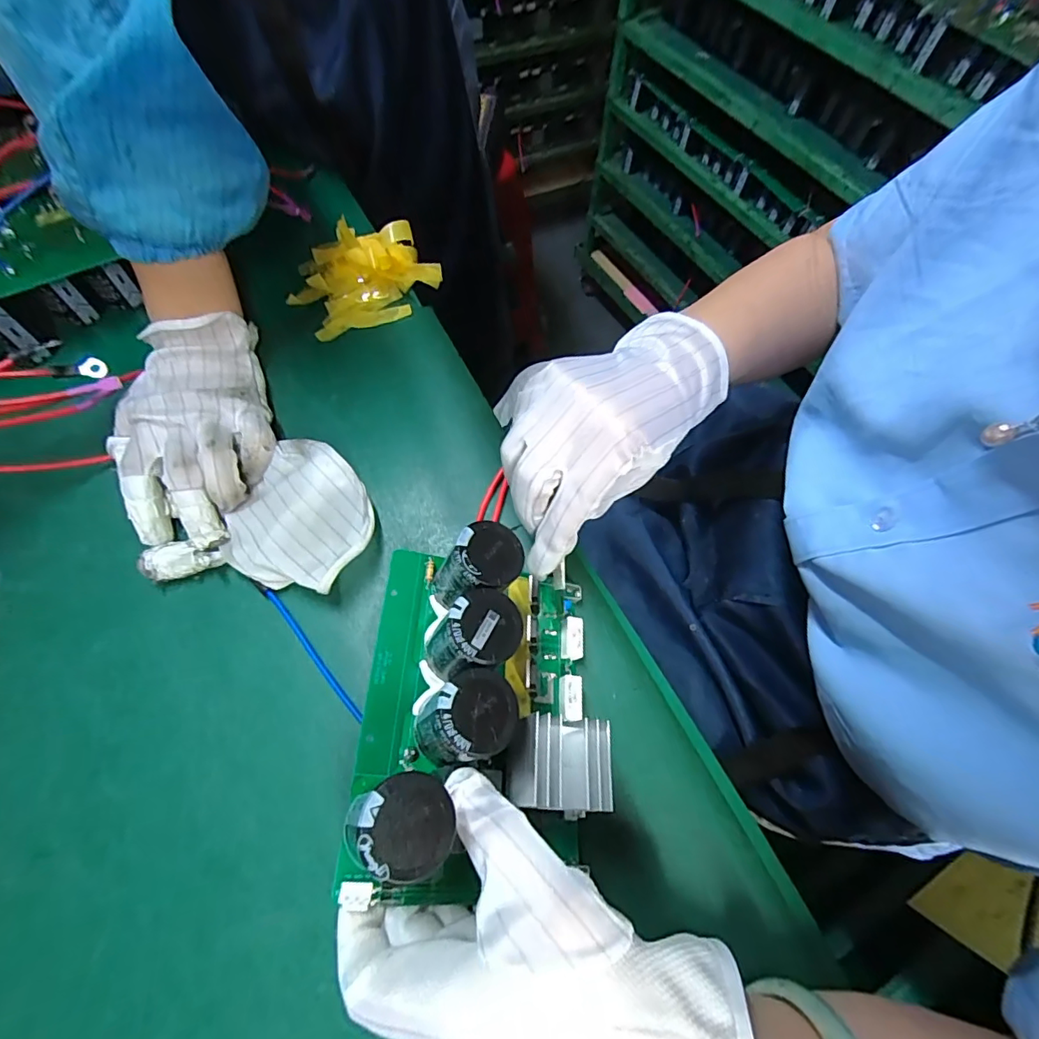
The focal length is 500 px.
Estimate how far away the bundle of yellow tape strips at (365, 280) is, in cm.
41.3
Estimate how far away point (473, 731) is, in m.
0.209
